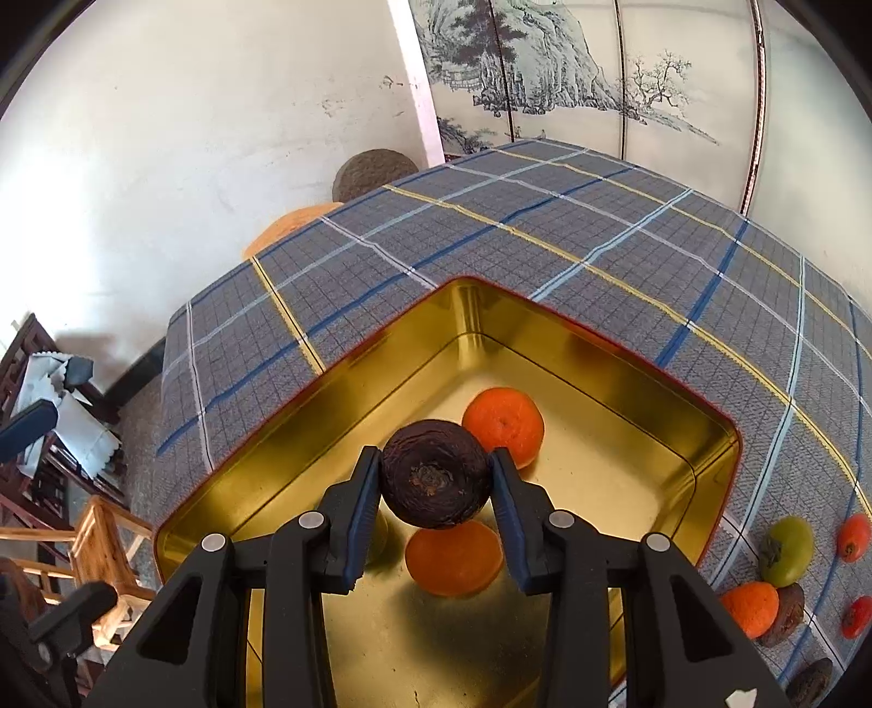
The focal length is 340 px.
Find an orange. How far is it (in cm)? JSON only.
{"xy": [501, 416], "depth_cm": 14.5}
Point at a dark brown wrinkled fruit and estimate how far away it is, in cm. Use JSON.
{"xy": [437, 480], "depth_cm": 10.4}
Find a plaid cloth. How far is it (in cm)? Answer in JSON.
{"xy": [600, 239], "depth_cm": 27.3}
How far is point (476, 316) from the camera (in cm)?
20.1
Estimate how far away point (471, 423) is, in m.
0.151
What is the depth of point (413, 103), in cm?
130.8
